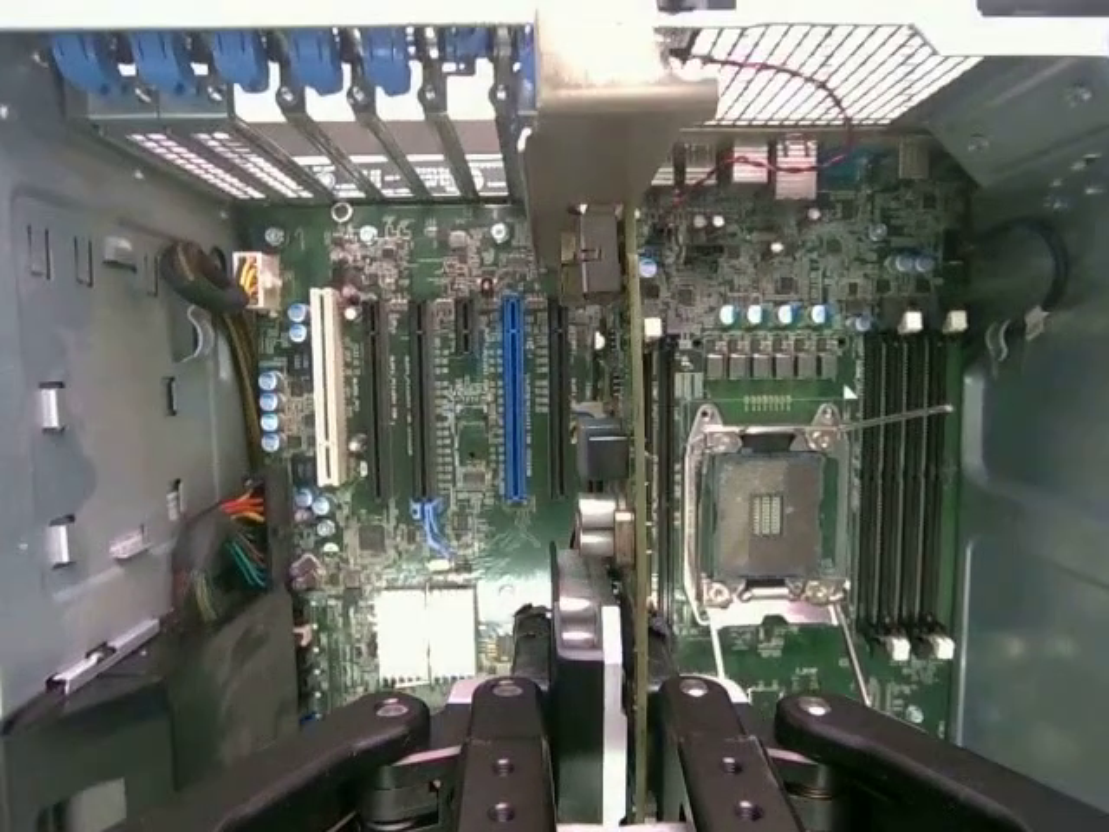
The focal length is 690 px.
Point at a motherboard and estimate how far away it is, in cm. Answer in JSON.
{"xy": [434, 382], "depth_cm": 30.6}
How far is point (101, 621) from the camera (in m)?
0.207
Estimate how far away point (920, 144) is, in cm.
27.6
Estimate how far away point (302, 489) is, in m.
0.306
